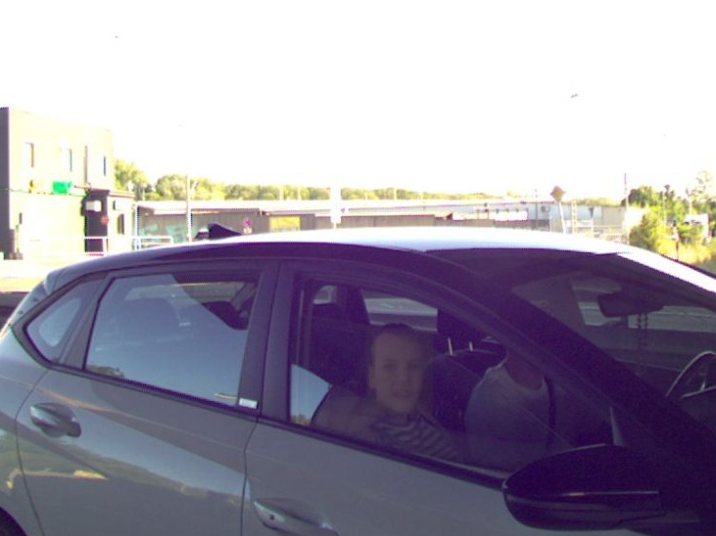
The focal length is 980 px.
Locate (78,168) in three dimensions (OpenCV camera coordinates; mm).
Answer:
(-15433, -5367, 52978)

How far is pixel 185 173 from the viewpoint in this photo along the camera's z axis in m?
77.3

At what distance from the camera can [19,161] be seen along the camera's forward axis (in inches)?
1875

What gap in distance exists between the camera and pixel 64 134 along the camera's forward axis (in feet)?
168

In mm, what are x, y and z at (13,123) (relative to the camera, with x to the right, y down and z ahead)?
(-17074, -6984, 47193)

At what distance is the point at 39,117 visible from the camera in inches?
1919

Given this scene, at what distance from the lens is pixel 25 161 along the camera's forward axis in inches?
1911

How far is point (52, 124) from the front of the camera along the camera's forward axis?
165 ft

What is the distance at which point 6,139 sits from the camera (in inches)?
1851

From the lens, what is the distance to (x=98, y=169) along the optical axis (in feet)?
185

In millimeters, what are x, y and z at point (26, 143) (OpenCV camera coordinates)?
(-16711, -6169, 48192)

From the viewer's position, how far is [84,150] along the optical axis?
53.6m
